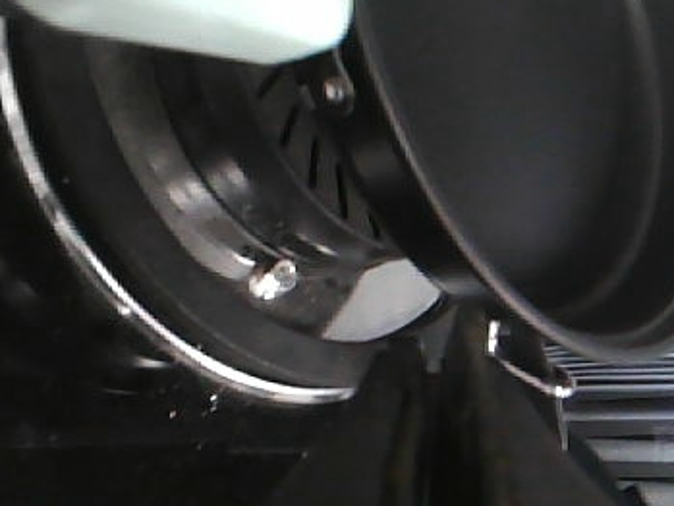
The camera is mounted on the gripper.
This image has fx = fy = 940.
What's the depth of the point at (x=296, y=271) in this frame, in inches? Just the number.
9.2
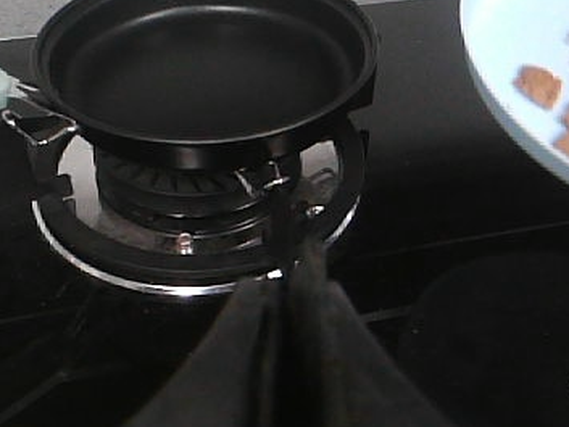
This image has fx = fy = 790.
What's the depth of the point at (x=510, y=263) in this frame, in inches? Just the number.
15.5
